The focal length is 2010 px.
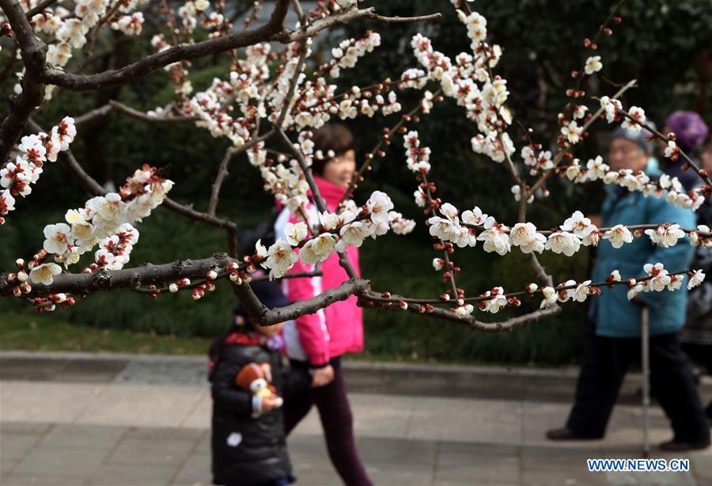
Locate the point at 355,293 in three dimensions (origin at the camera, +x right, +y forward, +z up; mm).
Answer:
(-1, 5082, -127)

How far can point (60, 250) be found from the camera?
416cm

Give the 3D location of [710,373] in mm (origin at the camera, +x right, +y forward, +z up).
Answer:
(2200, 12453, -807)

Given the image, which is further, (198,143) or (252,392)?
(198,143)

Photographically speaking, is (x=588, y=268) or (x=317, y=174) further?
(x=588, y=268)

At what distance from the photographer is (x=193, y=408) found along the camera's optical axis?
12875 mm

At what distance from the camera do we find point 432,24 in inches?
664

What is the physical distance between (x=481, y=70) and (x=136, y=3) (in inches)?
67.2

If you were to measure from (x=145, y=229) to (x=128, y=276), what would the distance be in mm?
15771

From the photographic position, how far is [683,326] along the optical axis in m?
11.6

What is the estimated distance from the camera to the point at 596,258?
38.4 ft

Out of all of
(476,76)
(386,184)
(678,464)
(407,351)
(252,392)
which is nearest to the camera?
(476,76)

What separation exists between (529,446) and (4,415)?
3348mm

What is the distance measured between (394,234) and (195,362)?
4.87m

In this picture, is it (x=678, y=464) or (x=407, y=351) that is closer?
(x=678, y=464)

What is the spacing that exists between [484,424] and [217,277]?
26.6ft

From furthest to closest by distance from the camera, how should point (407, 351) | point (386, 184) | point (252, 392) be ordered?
point (386, 184) → point (407, 351) → point (252, 392)

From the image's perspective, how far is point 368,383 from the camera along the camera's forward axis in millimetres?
14000

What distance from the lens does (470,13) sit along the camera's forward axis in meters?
7.05

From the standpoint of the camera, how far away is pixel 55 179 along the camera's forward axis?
2237 cm

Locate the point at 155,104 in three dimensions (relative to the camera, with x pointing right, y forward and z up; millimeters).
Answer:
(-2175, 21781, 1497)

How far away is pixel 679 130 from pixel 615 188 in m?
0.58

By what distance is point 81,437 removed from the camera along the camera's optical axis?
11773 millimetres
